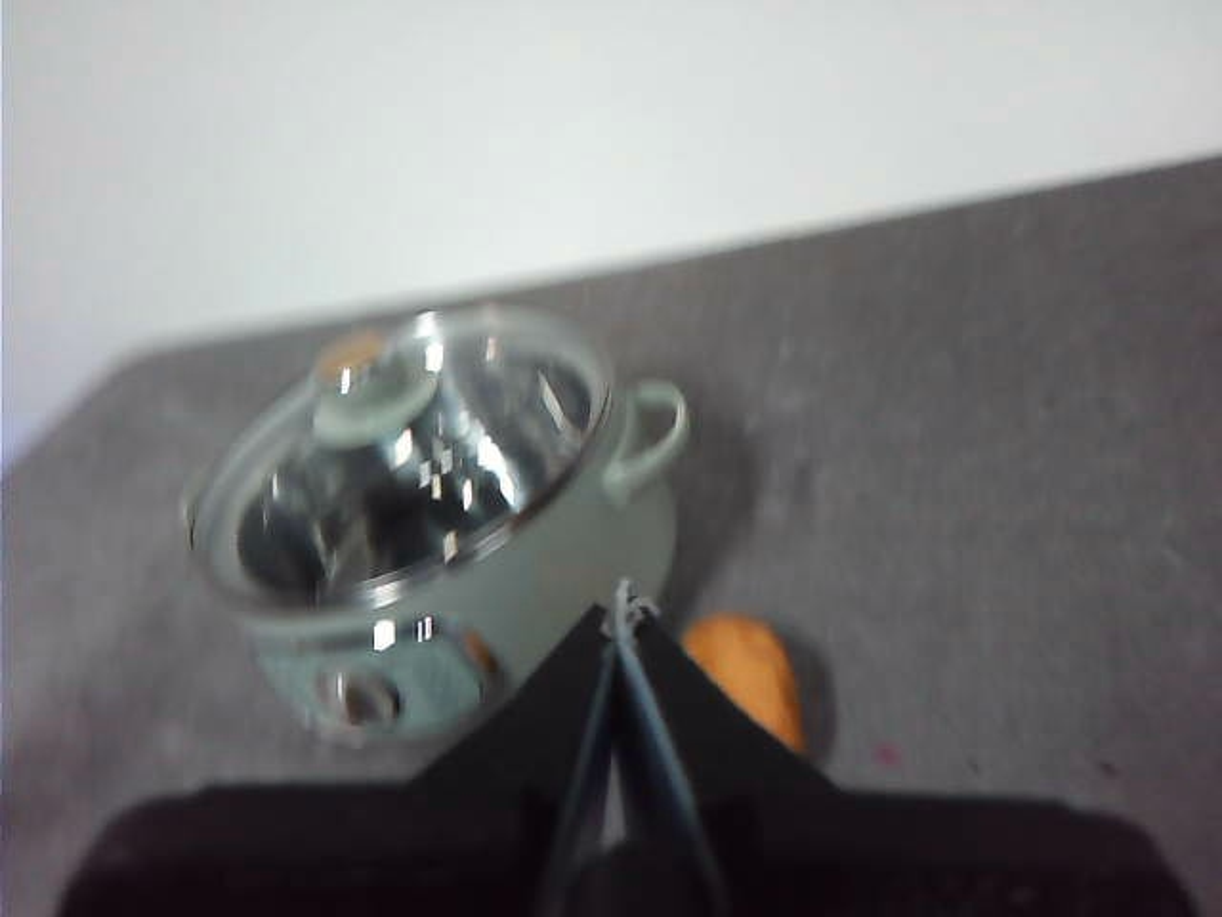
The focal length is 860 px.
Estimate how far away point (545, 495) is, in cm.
39.0
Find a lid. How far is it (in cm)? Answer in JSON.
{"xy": [392, 469], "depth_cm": 53.3}
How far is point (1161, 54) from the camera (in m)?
0.625
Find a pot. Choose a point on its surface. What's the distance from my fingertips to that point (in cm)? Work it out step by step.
Where the fingertips would meet: at (625, 621), depth ≈ 13.4 cm
Pot: at (409, 530), depth ≈ 54.8 cm
Forward = object depth - fingertip depth = 54.8 - 13.4 = 41.4 cm
Right of the fingertips ≈ -13.8 cm
Down from the fingertips ≈ 2.2 cm
Total distance = sqrt(forward^2 + right^2 + down^2) = sqrt(41.4^2 + (-13.8)^2 + 2.2^2) = 43.7 cm
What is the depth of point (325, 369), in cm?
42.8
